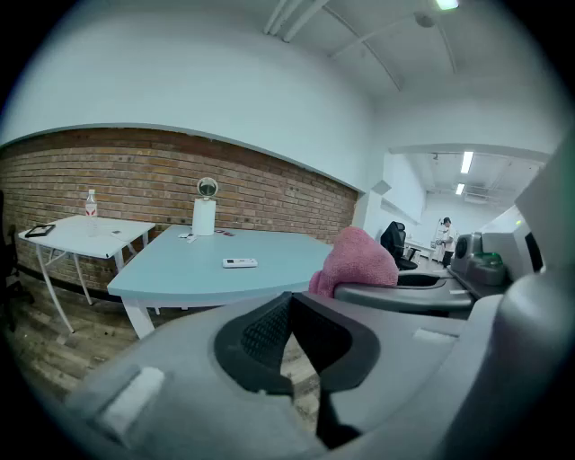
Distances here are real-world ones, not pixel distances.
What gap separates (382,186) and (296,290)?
190.4 cm

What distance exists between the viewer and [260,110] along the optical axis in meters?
0.854

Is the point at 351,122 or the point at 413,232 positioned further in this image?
the point at 413,232

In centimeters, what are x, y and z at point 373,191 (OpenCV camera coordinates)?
(117.6, -48.3, 171.2)

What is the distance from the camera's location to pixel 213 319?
5.7cm

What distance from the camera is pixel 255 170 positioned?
106.9 cm

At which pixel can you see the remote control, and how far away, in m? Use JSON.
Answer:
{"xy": [240, 263], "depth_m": 0.481}

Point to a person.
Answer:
(445,238)

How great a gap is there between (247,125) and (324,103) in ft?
3.051

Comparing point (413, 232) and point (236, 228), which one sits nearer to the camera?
point (236, 228)

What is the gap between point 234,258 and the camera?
0.552 m

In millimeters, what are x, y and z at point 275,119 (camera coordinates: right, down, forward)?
(-119, -859, 928)

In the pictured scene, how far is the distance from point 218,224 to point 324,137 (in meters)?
1.284

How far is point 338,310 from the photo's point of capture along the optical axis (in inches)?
2.85

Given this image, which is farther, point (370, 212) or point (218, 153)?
point (370, 212)

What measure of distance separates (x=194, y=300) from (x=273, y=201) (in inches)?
39.96

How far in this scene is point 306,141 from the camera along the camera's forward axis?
111.3cm

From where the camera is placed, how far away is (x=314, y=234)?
1.535 m

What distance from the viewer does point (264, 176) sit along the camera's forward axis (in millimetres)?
1119
